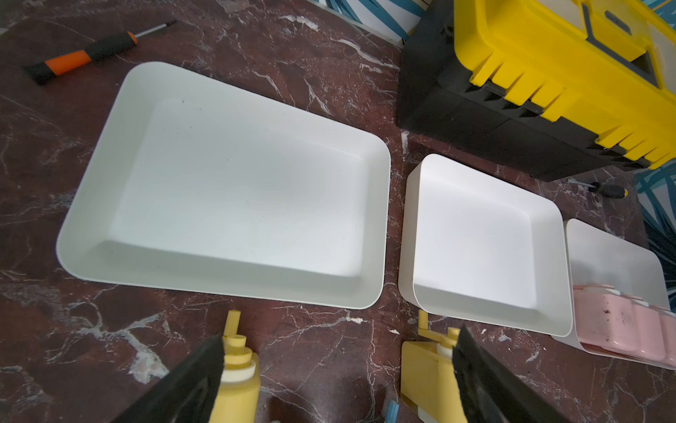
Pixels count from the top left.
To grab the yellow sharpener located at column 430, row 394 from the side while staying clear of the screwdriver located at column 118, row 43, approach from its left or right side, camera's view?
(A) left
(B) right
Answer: B
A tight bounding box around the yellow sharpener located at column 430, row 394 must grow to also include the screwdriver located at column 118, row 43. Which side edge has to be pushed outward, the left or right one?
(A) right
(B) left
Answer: B
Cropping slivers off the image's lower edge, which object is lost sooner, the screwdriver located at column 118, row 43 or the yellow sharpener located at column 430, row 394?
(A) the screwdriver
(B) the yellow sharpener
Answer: B
